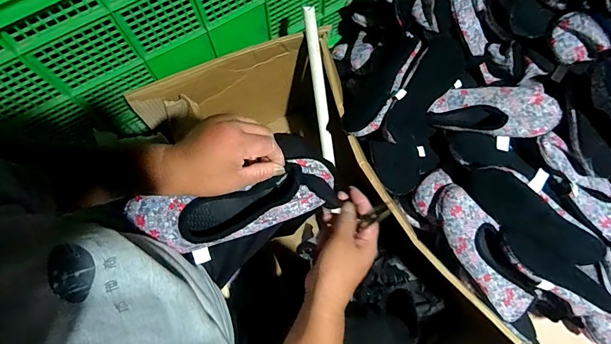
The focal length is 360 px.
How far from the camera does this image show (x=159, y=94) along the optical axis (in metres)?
0.737

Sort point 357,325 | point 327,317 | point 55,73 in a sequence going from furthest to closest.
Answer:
point 55,73 > point 357,325 > point 327,317

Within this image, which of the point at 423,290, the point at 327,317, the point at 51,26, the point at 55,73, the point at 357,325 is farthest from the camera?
the point at 423,290

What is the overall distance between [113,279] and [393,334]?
318 millimetres

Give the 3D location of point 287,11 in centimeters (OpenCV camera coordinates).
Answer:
(-4.3, -37.8, 85.9)

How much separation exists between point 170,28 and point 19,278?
23.65 inches

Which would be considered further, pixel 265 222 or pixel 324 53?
pixel 324 53

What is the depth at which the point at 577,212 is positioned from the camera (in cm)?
66.5

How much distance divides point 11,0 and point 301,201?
1.594ft

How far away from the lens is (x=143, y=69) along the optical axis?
753mm

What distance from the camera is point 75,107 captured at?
2.421 feet

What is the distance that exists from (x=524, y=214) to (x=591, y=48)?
0.315 m

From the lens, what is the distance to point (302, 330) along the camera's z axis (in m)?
0.394

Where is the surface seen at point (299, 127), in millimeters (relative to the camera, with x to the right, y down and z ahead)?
(-18, -127, 1043)

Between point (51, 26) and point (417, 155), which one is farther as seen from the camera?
point (417, 155)

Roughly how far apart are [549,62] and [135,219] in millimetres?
761

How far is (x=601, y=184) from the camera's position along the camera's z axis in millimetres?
685

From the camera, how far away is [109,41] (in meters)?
0.657

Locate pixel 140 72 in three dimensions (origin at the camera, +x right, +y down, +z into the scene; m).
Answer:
(-0.344, -0.206, 0.758)

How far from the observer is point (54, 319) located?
0.757 feet

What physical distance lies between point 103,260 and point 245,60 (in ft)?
1.861

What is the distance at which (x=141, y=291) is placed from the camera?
31.5 centimetres
